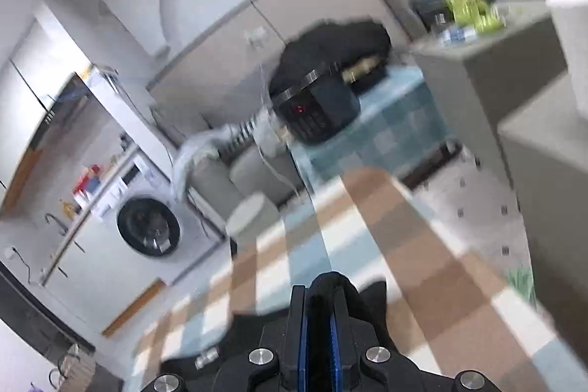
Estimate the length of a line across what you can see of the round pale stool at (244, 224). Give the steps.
Real size ≈ 28.8 cm
Edges: (231, 238), (270, 201)
Apparent size = √((270 - 231)² + (238 - 201)²) = 54 px
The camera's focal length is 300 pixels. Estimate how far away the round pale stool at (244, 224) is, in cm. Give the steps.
Depth = focal length · real size / apparent size = 300 · 28.8 / 54 = 160.0 cm
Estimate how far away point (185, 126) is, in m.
1.922
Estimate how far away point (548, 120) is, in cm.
24.7
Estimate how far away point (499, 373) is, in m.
0.181
